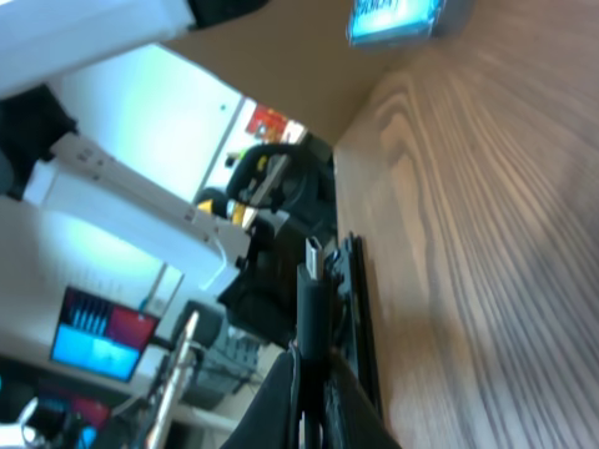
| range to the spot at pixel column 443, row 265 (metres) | 0.378 |
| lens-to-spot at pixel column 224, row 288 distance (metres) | 0.399 |
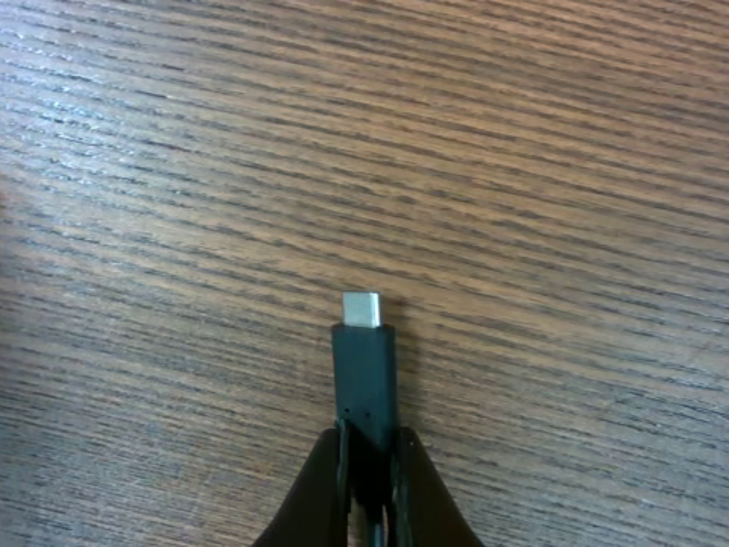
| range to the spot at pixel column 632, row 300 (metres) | 0.097 |
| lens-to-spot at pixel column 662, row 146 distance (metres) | 0.095 |
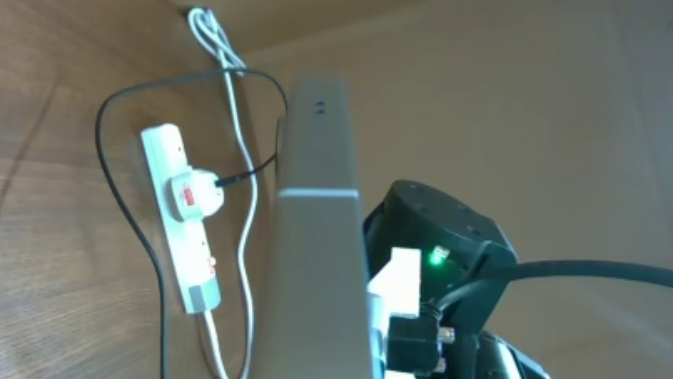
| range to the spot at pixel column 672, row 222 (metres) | 0.887 |
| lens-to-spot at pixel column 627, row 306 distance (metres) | 0.905 |
